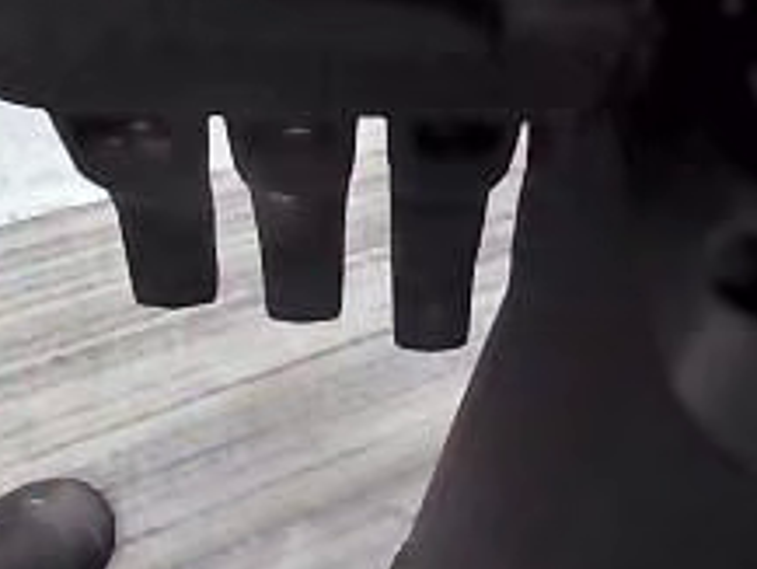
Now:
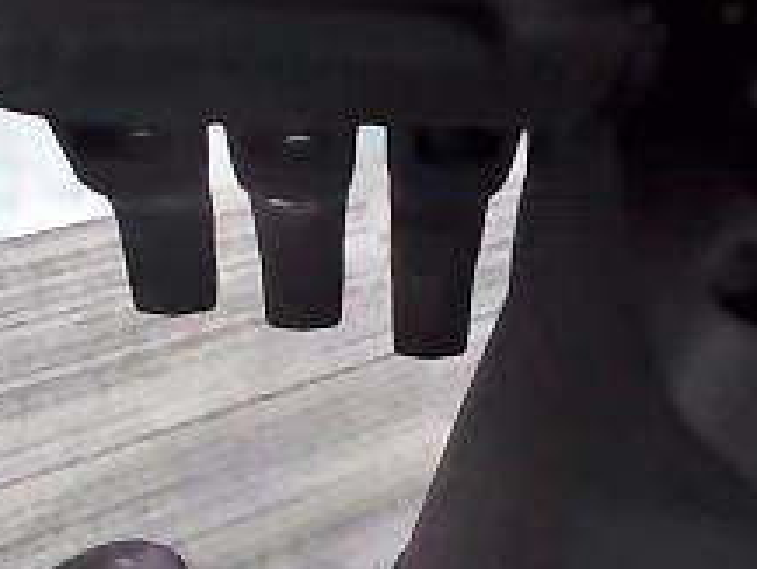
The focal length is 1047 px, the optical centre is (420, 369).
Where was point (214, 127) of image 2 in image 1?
on the gripper
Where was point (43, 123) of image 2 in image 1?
on the gripper
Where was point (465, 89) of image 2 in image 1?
on the gripper
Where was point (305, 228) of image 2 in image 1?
on the gripper
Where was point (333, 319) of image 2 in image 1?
on the gripper
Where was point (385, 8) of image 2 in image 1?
on the gripper
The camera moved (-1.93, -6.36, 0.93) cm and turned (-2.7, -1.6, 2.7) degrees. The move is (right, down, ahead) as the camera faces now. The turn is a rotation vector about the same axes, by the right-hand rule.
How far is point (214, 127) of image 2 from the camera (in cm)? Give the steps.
In image 1: it moves with the camera, so can't triangulate
Depth by eye ≈ 6.8 cm
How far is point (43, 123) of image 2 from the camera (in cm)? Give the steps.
In image 1: it moves with the camera, so can't triangulate
Depth by eye ≈ 6.0 cm
